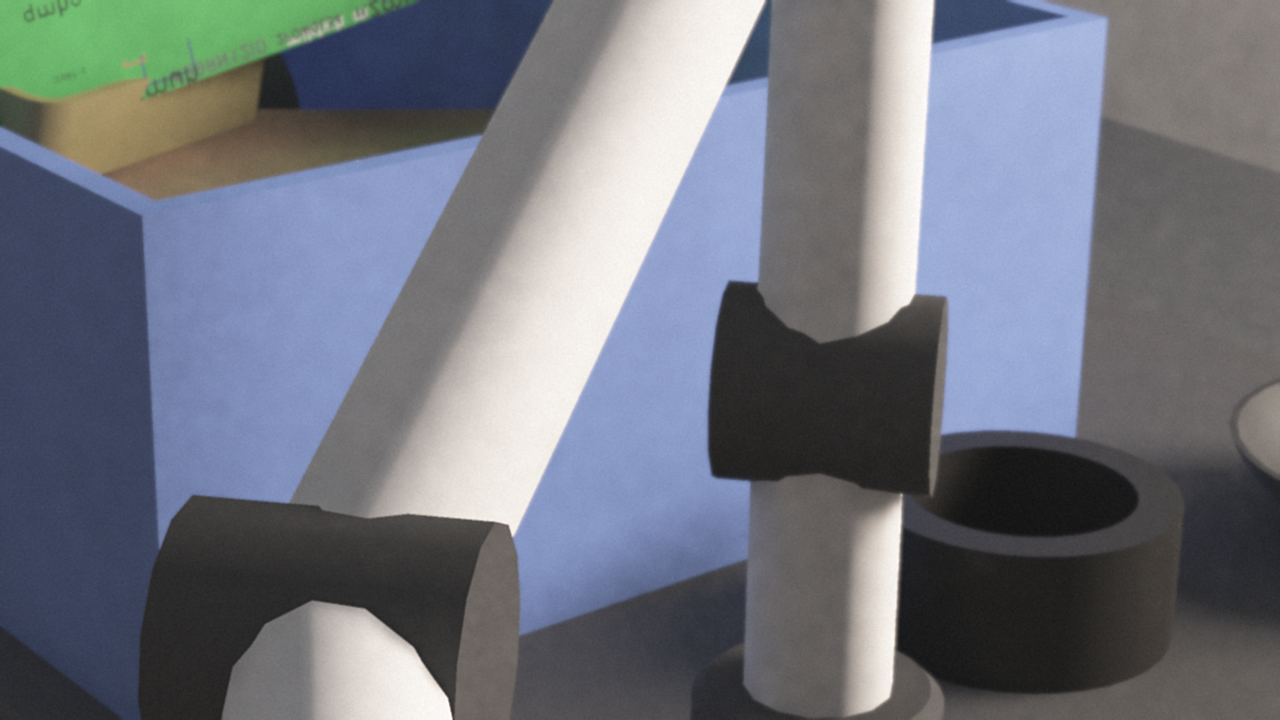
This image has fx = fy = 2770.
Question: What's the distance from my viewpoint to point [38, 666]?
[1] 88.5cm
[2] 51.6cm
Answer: 1

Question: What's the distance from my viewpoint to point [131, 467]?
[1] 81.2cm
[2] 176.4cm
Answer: 1

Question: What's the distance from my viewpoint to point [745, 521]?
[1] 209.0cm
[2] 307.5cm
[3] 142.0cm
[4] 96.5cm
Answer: 4

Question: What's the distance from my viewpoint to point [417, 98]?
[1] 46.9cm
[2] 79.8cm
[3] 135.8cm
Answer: 3

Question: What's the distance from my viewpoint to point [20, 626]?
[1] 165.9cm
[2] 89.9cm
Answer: 2

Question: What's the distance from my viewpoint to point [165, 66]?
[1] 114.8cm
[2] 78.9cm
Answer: 1

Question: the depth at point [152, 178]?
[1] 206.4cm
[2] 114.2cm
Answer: 2

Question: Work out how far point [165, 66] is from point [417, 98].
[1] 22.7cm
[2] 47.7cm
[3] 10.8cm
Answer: 1

